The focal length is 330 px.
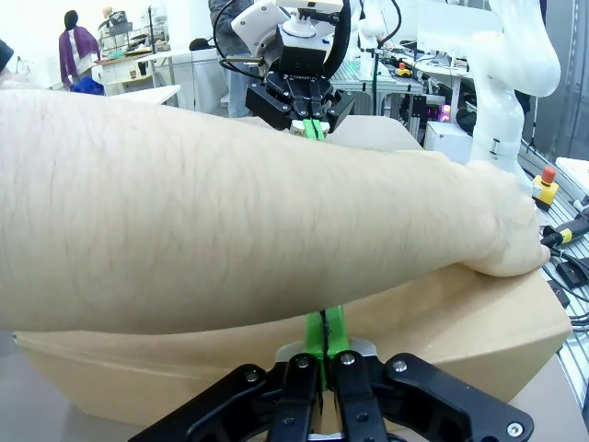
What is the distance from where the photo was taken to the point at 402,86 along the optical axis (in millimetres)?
2260

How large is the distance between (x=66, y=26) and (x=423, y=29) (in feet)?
14.28

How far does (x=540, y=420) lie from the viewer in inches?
7.74

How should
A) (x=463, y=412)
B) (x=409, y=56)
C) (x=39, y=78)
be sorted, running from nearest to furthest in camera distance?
(x=463, y=412) < (x=409, y=56) < (x=39, y=78)

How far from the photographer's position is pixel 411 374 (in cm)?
9.2

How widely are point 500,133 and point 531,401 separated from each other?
2.186 feet

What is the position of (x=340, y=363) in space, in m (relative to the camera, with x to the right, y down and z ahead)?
(0.017, 0.044, 0.102)

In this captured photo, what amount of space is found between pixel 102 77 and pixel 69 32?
0.94 m

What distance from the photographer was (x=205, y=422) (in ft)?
0.26

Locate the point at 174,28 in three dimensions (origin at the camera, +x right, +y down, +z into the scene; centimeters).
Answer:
(-153.7, -269.7, 377.4)

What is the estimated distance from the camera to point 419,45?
7.956ft

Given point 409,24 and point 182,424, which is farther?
point 409,24

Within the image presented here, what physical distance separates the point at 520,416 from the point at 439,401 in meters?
0.03

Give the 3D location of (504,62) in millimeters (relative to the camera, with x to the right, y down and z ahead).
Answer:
(458, -351, 541)

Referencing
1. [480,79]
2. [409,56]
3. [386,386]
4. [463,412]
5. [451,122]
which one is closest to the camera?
[463,412]

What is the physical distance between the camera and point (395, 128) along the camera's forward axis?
0.79 meters

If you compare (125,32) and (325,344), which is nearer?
(325,344)

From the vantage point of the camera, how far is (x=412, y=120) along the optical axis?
92.93 inches

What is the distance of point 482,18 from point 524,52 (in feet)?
7.79

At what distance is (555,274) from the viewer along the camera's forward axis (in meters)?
0.52

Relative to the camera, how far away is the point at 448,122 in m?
2.13

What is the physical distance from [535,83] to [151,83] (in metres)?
4.65

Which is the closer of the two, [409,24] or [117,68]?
[409,24]
